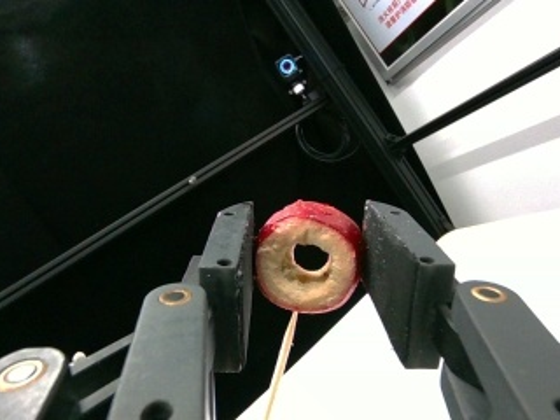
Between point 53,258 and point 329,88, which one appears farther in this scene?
point 329,88

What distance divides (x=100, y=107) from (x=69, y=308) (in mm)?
677

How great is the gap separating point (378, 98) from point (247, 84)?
21.55 inches

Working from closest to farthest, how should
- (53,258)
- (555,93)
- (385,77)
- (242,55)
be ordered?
(53,258) → (555,93) → (242,55) → (385,77)

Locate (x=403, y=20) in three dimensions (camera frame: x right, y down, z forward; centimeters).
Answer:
(51.3, -79.0, 157.5)

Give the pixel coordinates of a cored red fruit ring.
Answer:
(308, 258)

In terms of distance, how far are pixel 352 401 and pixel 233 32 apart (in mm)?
1511

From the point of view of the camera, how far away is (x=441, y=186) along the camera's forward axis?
72.62 inches

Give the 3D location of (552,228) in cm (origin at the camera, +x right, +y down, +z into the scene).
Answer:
(30.7, 2.1, 42.8)

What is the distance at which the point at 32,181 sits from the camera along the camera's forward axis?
1201 millimetres

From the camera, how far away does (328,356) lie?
48.7cm

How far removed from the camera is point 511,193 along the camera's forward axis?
5.192 ft

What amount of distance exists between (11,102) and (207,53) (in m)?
0.70

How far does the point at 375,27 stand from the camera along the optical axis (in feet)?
5.56

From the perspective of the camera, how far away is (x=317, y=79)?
161.8 cm

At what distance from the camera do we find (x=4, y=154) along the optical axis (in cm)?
118.0

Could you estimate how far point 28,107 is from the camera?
1.22 metres

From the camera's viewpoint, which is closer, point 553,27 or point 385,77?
point 553,27
